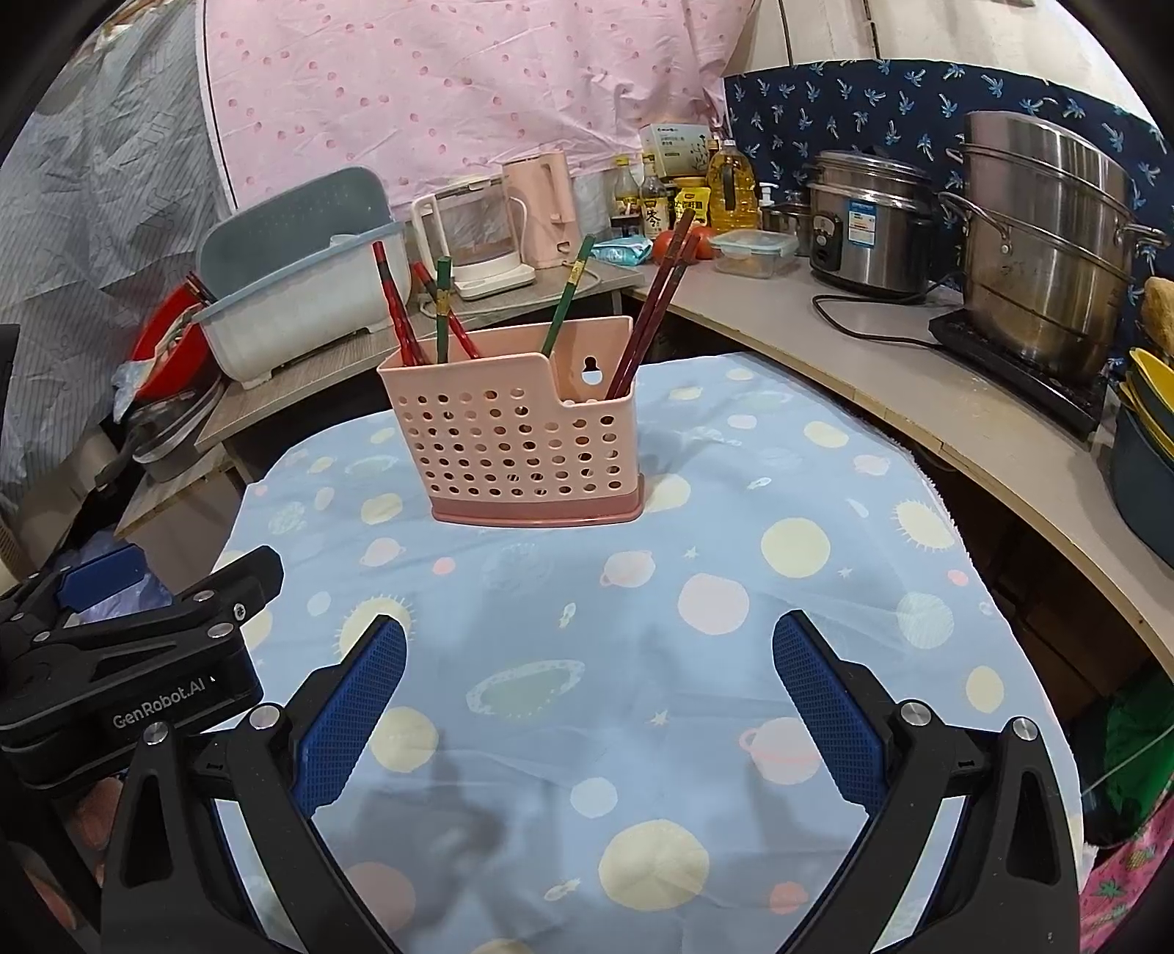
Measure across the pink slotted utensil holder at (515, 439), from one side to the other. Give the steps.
True size ~ 15.9 cm
Edges: (503, 327), (520, 525)
Size in pixels = sqrt((520 - 503)**2 + (525 - 327)**2) = 199 px
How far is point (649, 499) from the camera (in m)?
0.376
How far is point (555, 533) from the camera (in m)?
0.358
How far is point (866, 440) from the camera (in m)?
0.405
